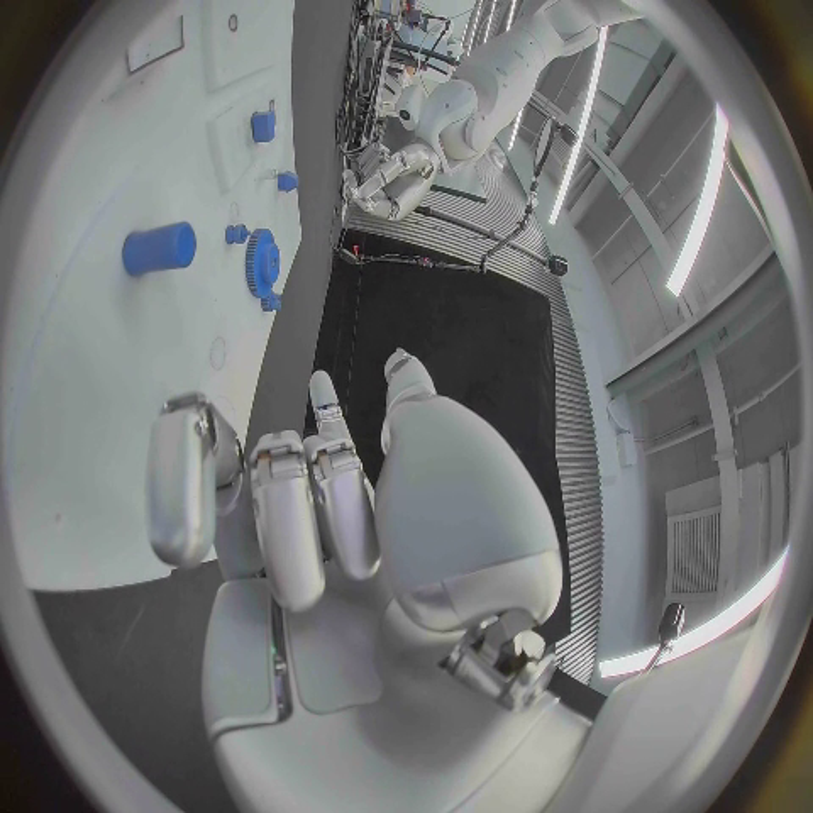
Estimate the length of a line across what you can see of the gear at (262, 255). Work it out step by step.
Real span ≈ 6.2 cm
Opposite edges: (262, 229), (262, 298)
Span in pixels = 298 - 229 = 69 px
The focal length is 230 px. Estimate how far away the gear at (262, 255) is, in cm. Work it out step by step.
Distance = focal length · real span / span in pixels = 230 · 6.2 / 69 = 20.7 cm
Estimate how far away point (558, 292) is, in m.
1.707
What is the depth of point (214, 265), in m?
0.137
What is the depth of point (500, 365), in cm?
132.3
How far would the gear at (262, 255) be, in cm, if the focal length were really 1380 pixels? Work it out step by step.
Distance = focal length · real span / span in pixels = 1380 · 6.2 / 69 = 124.0 cm
